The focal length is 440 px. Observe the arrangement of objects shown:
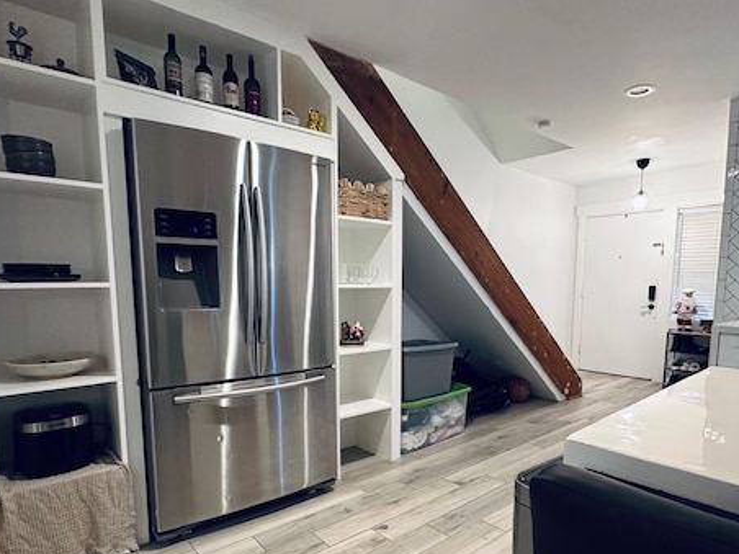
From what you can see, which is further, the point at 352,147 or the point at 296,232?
the point at 352,147

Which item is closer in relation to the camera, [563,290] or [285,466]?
[285,466]

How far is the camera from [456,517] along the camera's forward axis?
2169 millimetres

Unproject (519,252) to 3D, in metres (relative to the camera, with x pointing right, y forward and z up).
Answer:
(1.74, 5.01, 0.27)

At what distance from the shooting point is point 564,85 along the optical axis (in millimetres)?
2830

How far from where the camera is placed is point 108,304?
195 cm

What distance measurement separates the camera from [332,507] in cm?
230

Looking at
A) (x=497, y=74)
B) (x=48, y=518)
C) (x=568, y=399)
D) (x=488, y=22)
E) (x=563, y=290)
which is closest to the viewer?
(x=48, y=518)

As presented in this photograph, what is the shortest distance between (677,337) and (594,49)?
355 centimetres

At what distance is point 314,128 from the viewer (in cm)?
256

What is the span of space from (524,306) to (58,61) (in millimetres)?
3369

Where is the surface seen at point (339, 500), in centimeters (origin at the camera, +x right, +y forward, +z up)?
(-16, 237, -125)

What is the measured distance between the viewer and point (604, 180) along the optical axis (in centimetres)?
543

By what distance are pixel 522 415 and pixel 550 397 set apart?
0.64 meters

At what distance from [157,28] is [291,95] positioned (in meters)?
0.75

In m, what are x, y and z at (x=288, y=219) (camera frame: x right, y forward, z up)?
(-0.40, 2.30, 0.28)

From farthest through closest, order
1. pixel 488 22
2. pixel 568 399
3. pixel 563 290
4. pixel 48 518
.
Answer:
pixel 563 290 → pixel 568 399 → pixel 488 22 → pixel 48 518

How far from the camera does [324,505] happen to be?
7.63ft

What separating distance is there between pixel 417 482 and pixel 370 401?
64cm

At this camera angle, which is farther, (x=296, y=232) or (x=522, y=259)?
(x=522, y=259)

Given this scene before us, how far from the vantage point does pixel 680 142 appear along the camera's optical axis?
387cm

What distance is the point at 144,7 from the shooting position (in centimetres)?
209

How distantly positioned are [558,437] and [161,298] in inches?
117
